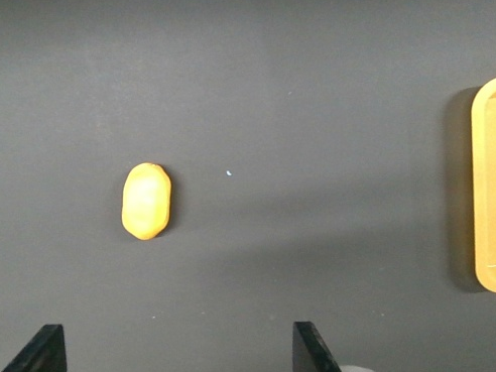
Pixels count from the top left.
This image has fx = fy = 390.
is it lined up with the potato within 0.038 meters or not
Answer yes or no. No.
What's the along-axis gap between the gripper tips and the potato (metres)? The along-axis distance from the fingertips to the potato works out to 0.298 meters.
